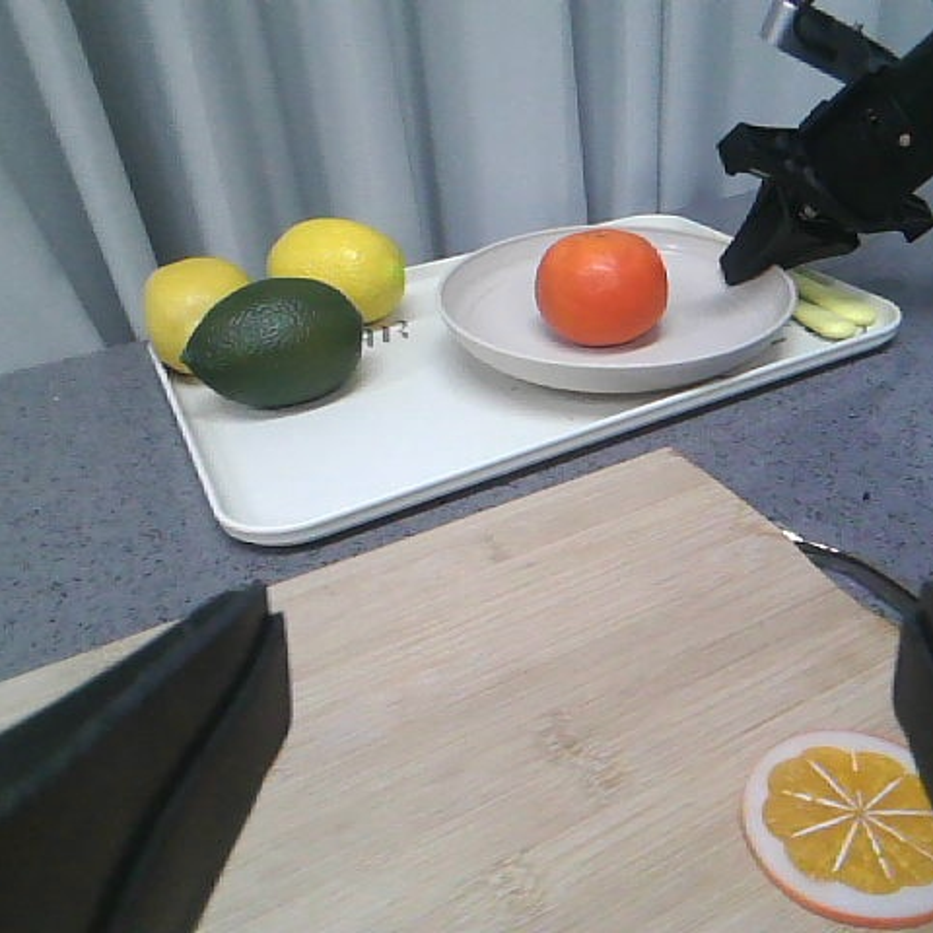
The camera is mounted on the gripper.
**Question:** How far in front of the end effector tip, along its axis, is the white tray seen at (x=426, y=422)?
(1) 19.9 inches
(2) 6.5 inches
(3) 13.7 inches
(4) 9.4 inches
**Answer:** (3)

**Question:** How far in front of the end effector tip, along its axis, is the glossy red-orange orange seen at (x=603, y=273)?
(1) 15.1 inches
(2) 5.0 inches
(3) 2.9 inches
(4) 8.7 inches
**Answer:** (1)

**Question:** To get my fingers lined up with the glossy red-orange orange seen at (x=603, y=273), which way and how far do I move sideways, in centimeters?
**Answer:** 1.3 centimeters right

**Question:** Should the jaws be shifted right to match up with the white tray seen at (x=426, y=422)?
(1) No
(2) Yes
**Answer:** (1)

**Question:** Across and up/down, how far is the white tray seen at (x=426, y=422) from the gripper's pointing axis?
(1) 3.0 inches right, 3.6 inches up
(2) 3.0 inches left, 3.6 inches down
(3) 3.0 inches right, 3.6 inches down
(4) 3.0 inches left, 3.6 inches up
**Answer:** (2)

